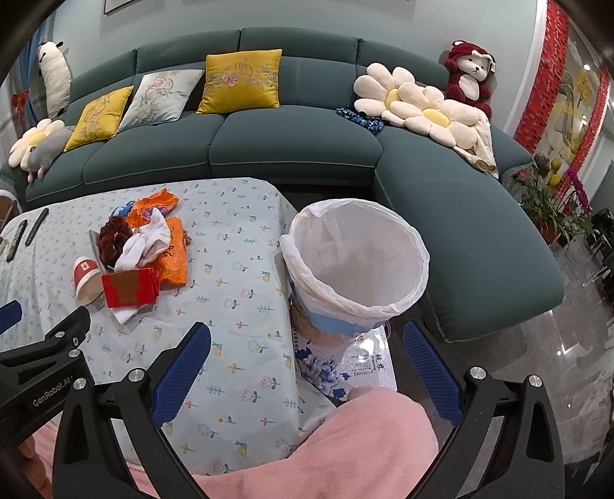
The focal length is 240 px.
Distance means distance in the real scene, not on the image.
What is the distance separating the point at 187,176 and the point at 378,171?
0.775 m

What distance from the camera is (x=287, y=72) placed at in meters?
1.030

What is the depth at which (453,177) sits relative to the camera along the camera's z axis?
0.752m

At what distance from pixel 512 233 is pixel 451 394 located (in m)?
0.872

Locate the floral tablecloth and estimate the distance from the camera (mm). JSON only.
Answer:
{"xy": [230, 307], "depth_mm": 328}

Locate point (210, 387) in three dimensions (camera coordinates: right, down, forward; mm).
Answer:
(-125, 164, 251)

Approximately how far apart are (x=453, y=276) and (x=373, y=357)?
28.3 centimetres

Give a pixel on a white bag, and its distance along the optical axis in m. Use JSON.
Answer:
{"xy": [357, 260], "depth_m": 0.566}

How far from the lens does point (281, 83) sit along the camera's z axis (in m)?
1.047

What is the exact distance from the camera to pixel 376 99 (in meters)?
1.112

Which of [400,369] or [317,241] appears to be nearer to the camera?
[317,241]

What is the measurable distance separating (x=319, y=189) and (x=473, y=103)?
133.9cm

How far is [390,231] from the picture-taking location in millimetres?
474

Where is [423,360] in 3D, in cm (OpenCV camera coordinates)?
(5.1, 4.6, 9.1)

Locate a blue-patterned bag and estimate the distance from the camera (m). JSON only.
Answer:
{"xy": [338, 364], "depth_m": 0.516}

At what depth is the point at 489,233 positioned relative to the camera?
0.589 metres

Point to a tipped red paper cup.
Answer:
[85, 278]

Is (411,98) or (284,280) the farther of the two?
(411,98)

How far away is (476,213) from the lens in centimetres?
63.2

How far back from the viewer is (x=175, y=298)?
0.323m
